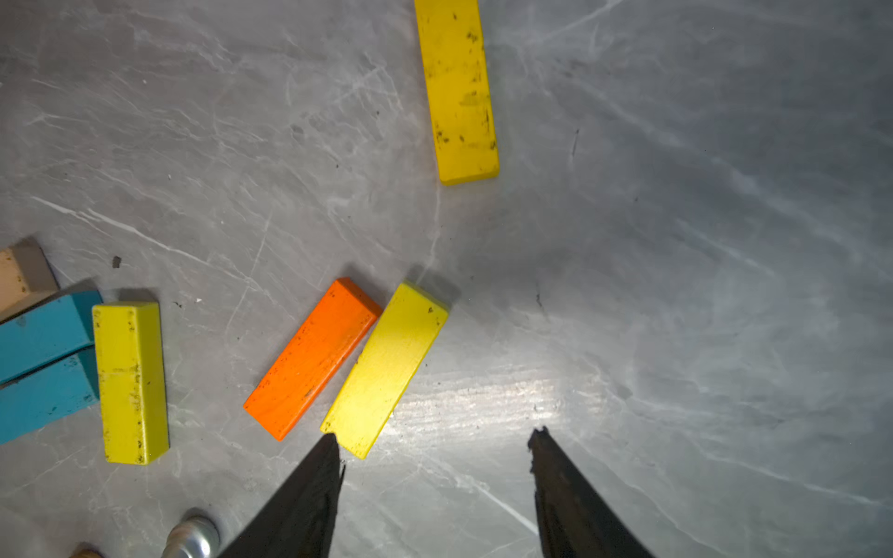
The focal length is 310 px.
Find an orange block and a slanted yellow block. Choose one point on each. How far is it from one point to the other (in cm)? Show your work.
Orange block: at (345, 312), depth: about 16.6 cm
Slanted yellow block: at (125, 322), depth: about 18.0 cm
Difference in the image plane: about 13.1 cm
Depth difference = 18.0 - 16.6 = 1.4 cm
Straight-line distance = sqrt(difference in the image plane^2 + depth difference^2) = sqrt(13.1^2 + 1.4^2) = 13.2 cm
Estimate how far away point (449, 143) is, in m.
0.15
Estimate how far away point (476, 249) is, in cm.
16.9
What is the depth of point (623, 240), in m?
0.16
